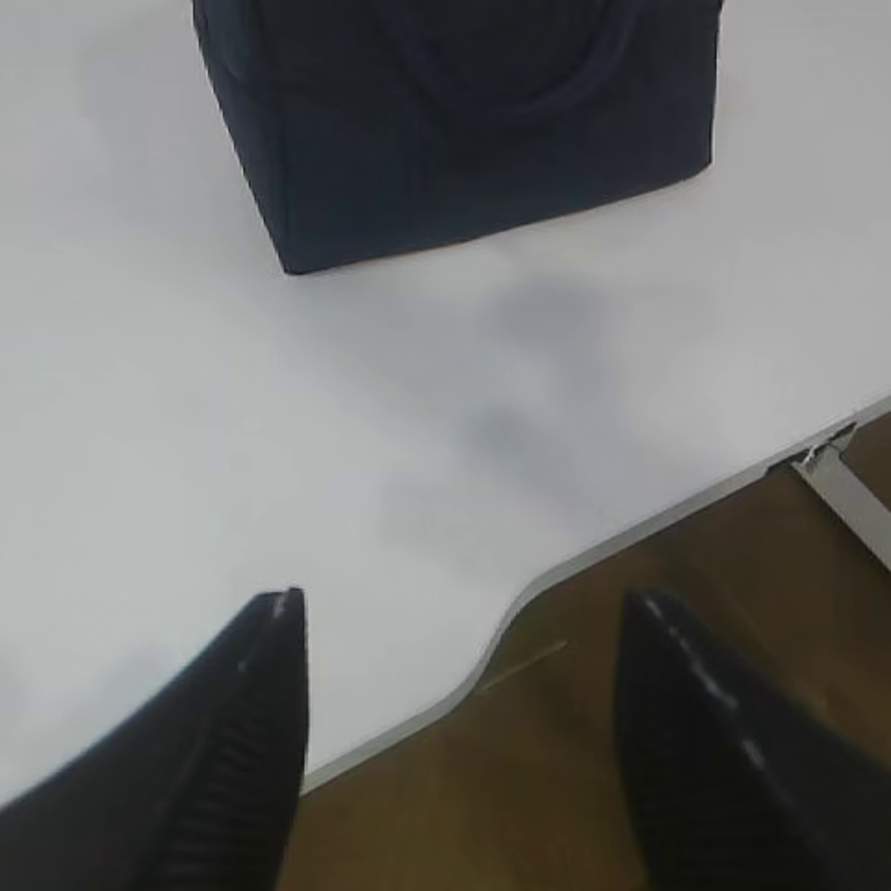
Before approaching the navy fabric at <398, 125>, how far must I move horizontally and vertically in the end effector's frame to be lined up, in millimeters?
Left by 28 millimeters, up by 53 millimeters.
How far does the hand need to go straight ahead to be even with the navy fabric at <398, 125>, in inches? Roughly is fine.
13 inches.
